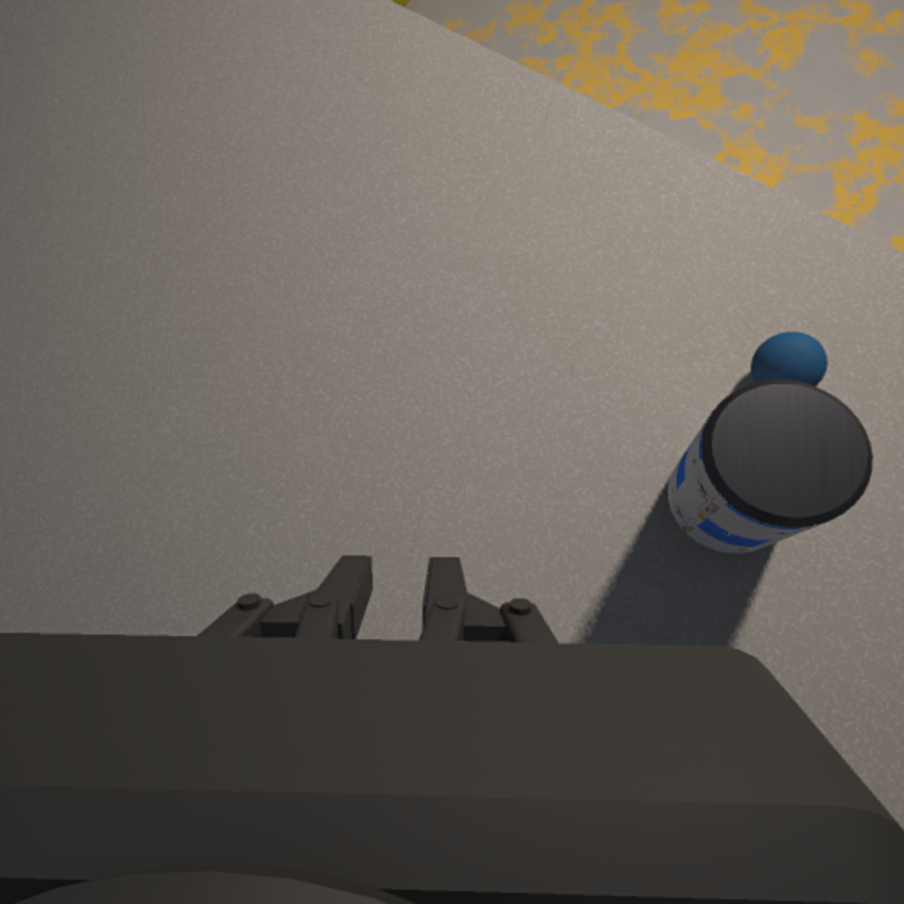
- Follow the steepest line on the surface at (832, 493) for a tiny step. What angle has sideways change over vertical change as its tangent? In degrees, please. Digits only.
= 90
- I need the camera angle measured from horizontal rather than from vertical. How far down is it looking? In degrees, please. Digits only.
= 69
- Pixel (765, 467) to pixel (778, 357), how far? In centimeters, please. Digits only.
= 12
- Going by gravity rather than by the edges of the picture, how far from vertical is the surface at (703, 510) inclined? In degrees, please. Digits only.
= 0
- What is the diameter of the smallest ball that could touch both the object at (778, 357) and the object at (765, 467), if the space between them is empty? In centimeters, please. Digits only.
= 3
